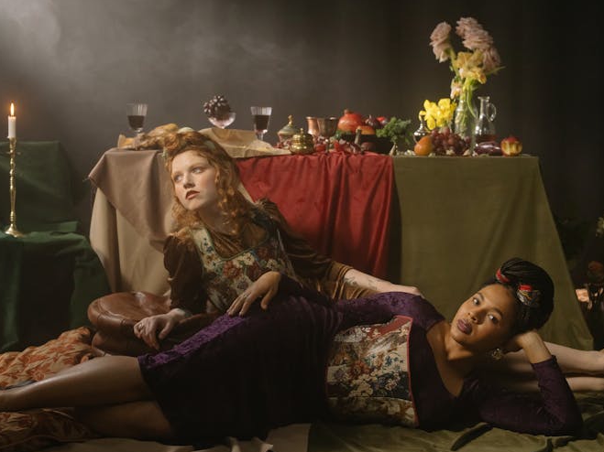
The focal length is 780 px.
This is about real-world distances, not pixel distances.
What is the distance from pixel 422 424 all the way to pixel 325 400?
0.29 m

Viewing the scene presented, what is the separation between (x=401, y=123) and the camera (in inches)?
134

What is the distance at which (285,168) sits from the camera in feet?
10.2

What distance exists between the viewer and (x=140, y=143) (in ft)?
10.5

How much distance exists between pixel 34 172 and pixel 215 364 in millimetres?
2258

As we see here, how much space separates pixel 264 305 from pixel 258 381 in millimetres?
222

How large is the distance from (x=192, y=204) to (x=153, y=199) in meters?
0.51

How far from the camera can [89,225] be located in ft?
14.4

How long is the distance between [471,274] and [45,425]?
5.90 ft

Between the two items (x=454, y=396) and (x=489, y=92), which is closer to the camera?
(x=454, y=396)

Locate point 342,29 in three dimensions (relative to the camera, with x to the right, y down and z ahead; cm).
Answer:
(23, -111, 440)

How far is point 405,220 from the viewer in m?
3.21

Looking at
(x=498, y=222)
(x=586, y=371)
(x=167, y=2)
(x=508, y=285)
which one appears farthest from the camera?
(x=167, y=2)

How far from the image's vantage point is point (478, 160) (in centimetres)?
323

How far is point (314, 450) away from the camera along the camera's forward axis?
2217 mm

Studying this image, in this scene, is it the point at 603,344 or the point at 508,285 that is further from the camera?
the point at 603,344

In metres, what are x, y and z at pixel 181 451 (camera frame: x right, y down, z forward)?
(-0.33, 0.62, 2.15)

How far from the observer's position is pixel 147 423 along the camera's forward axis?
2164 mm

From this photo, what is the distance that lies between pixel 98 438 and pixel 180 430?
24cm

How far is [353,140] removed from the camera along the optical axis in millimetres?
3393

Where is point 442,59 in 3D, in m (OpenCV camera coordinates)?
(0.66, -0.79, 3.70)

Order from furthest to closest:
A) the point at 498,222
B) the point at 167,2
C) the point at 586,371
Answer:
the point at 167,2 > the point at 498,222 > the point at 586,371

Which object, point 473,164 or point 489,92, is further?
point 489,92
